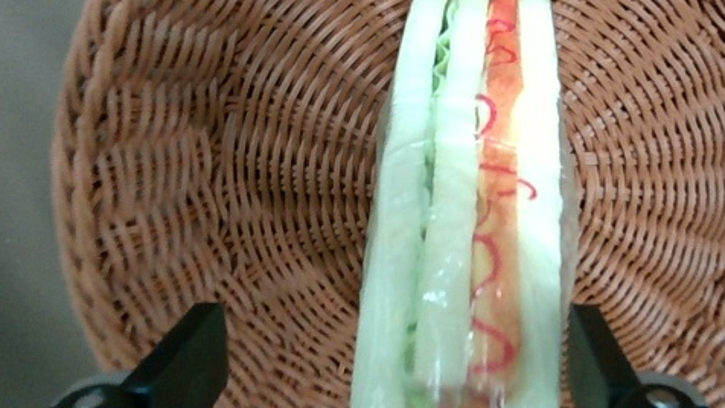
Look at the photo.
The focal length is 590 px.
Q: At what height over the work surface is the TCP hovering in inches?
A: 3.6 inches
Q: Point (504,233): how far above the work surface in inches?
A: 4.0 inches
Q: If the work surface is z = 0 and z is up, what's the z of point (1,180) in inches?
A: 0.0 inches
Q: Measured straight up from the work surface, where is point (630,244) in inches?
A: 0.6 inches
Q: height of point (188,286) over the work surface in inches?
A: 1.2 inches
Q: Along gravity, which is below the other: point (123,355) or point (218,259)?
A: point (218,259)
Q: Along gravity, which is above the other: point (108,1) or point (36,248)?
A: point (108,1)
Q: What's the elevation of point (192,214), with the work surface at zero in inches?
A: 0.8 inches
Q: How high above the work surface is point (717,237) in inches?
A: 0.6 inches
